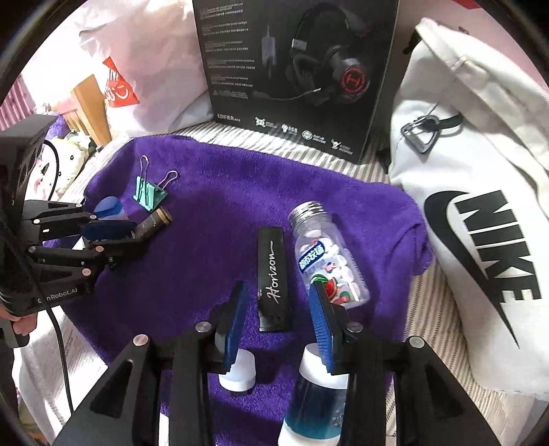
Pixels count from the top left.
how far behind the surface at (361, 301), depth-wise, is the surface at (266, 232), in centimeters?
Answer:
around 5.3 cm
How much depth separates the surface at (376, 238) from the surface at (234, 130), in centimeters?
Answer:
around 10.2 cm
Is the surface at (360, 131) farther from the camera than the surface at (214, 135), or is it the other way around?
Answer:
the surface at (214, 135)
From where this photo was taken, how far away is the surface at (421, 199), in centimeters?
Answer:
around 14.9 cm
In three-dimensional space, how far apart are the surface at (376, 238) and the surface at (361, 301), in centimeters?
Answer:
around 6.8 cm
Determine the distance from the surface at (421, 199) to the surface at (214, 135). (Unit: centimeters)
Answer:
around 25.8 cm
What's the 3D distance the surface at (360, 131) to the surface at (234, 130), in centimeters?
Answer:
around 16.6 cm
